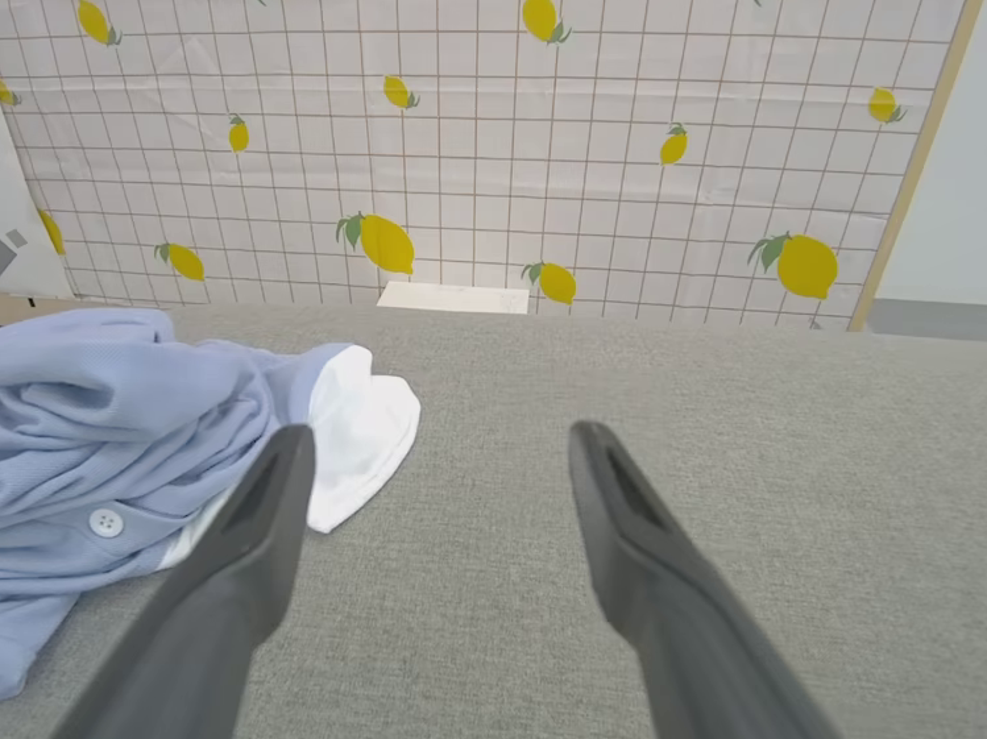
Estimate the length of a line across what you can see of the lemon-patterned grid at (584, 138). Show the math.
Physical span ≈ 122.8 cm
Edge pixels: (15, 138), (916, 138)
Span in pixels = 916 − 15 = 901 px
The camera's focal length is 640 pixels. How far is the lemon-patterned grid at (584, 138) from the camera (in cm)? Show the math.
Distance = focal length × physical span ÷ span in pixels = 640 × 122.8 ÷ 901 = 87.2 cm
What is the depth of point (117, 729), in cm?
5.9
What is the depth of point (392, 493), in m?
0.296
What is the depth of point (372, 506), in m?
0.290
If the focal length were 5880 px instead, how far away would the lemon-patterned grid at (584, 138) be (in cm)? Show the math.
Distance = focal length × physical span ÷ span in pixels = 5880 × 122.8 ÷ 901 = 801.4 cm
